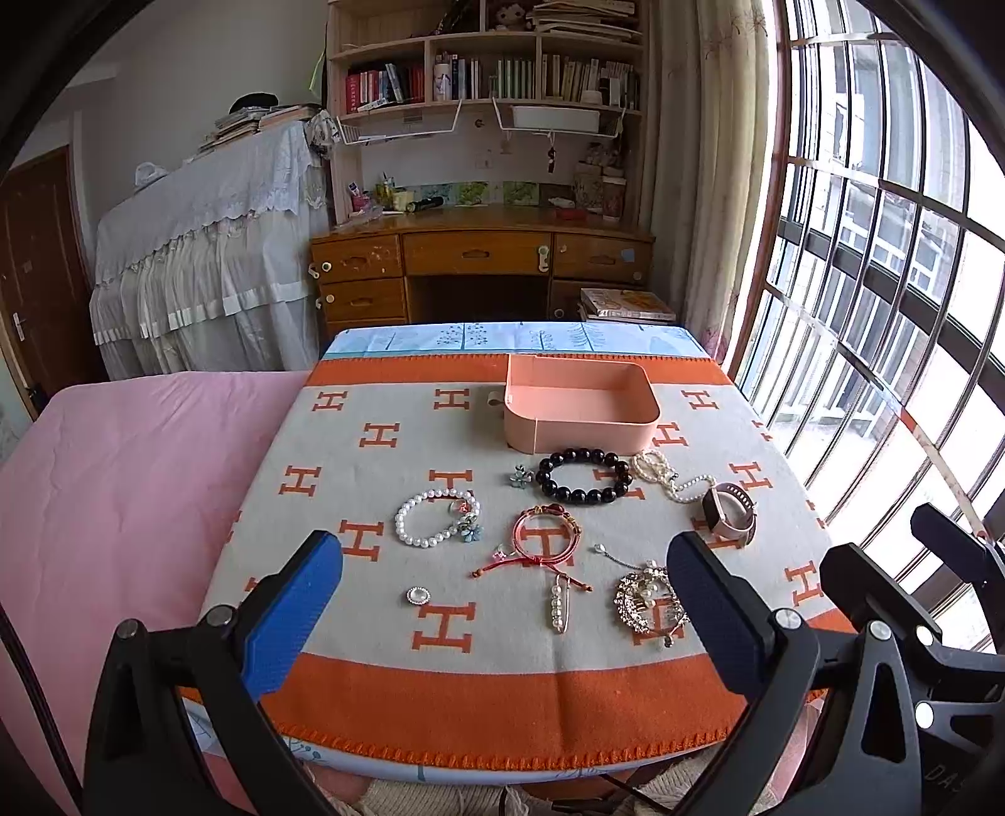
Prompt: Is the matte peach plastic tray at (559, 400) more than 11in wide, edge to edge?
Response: No.

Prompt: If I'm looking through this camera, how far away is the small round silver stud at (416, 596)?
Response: Approximately 0.291m.

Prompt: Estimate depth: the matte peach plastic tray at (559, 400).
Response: Approximately 0.494m.

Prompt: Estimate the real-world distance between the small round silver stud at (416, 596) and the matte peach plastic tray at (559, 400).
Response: Approximately 0.304m.

